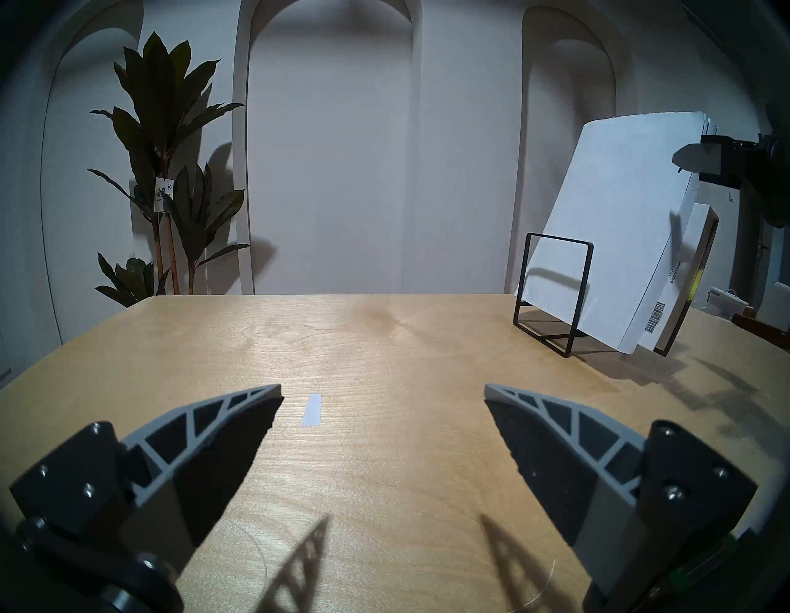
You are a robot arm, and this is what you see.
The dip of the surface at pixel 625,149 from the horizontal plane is 72 degrees.
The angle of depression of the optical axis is 18 degrees.
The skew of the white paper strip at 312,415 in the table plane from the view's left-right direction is 87 degrees.
